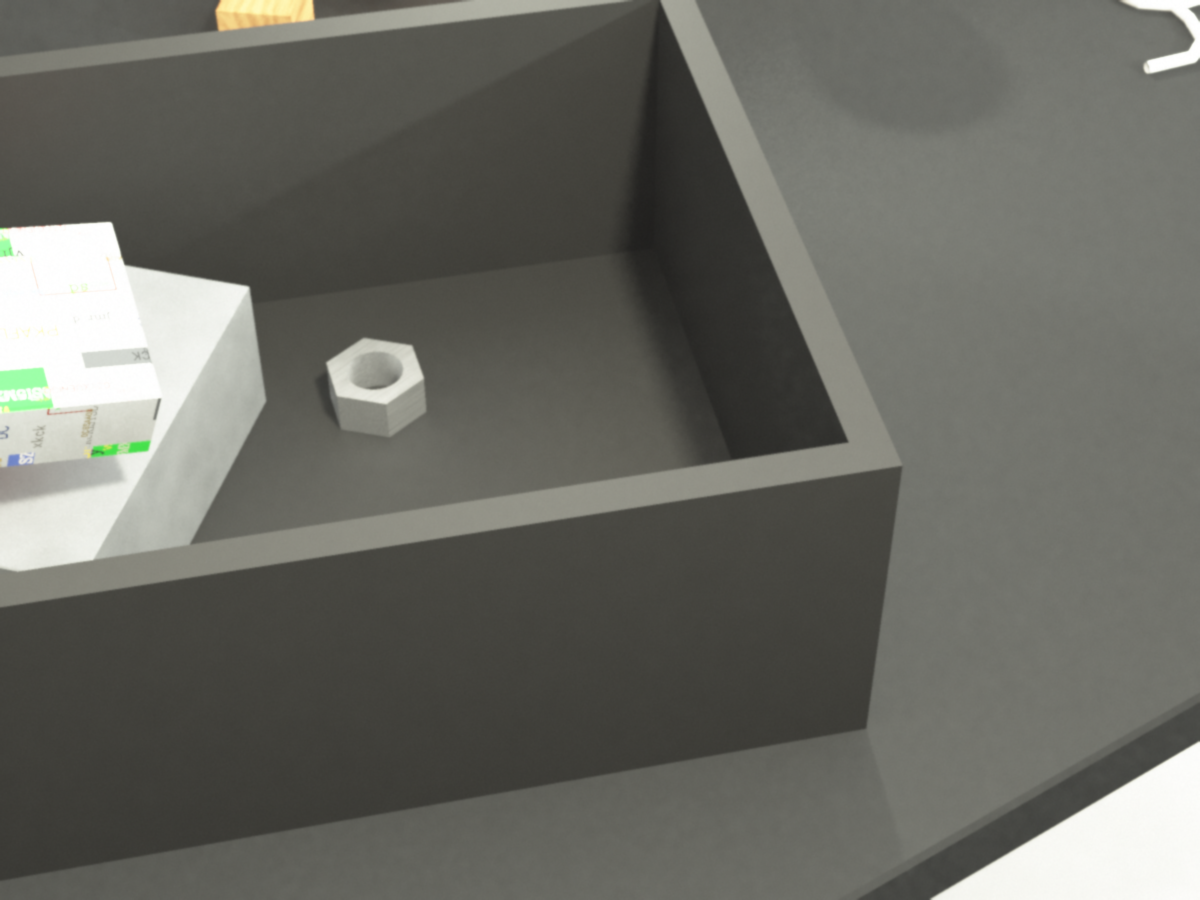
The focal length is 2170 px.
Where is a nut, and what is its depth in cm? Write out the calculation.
Location: (376, 371)
Opposite edges: (330, 393), (423, 381)
Apparent size = √((423 - 330)² + (393 - 381)²) = 94 px
Real size ≈ 3.4 cm
Depth = focal length × real size / apparent size = 2170 × 3.4 / 94 = 78.5 cm
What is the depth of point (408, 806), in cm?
67.6
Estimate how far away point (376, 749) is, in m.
0.653
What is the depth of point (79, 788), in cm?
63.6
